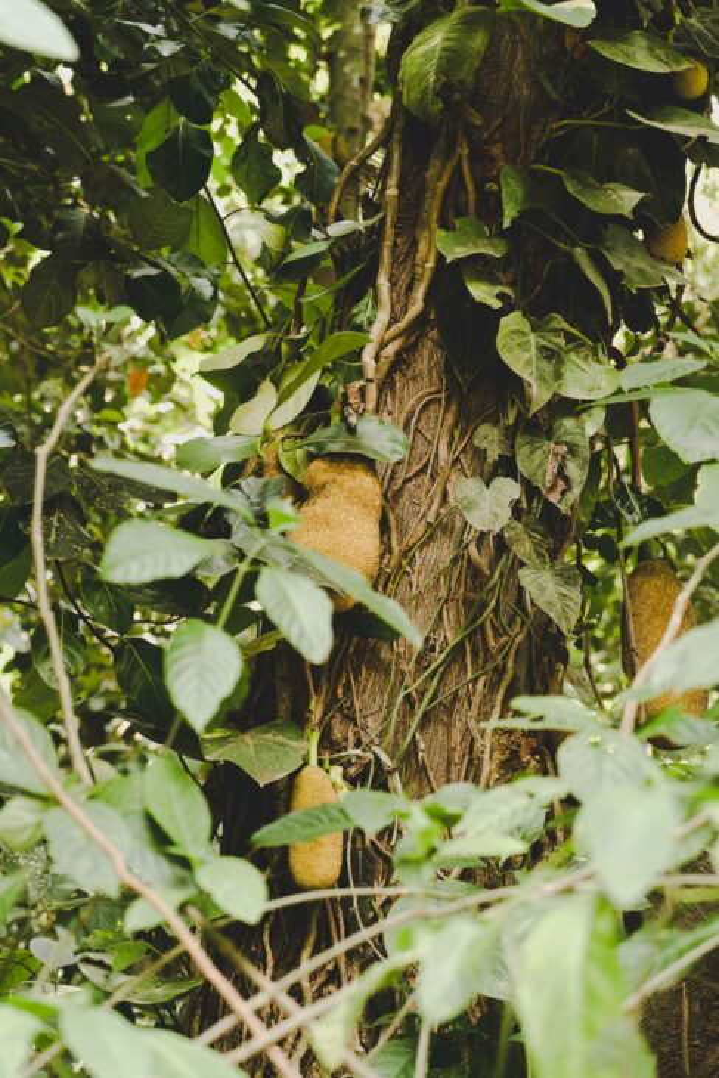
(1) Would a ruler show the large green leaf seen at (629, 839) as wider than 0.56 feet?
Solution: no
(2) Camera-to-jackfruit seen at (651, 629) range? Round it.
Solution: 10 feet
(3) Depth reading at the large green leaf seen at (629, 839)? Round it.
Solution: 5 feet
